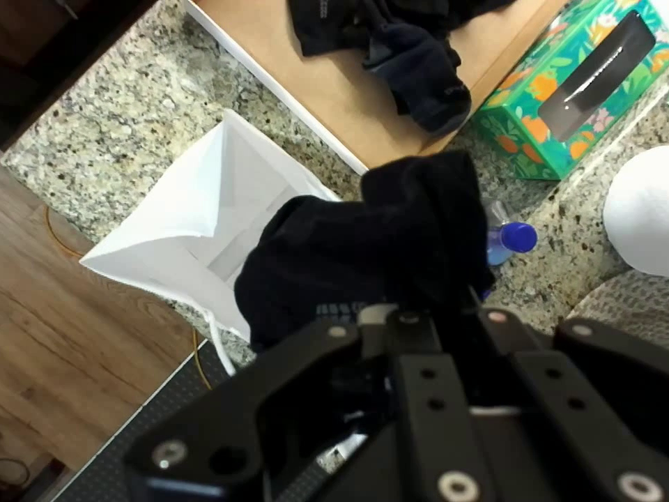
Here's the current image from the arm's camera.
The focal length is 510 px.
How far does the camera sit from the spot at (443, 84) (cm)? 59.6 cm
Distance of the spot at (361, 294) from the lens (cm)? 15.8 cm
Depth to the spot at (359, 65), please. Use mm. 626 mm
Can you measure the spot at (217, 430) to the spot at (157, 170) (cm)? 55.4 cm
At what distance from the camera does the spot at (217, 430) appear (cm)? 9.0 cm
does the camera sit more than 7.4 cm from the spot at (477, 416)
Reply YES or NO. YES
